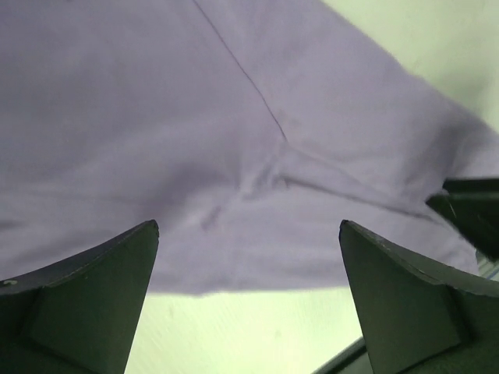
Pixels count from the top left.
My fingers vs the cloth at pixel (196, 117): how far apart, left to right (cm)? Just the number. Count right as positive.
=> -3.6
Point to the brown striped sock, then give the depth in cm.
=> Brown striped sock not visible
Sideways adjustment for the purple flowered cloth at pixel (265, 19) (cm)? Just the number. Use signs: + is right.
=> Not found
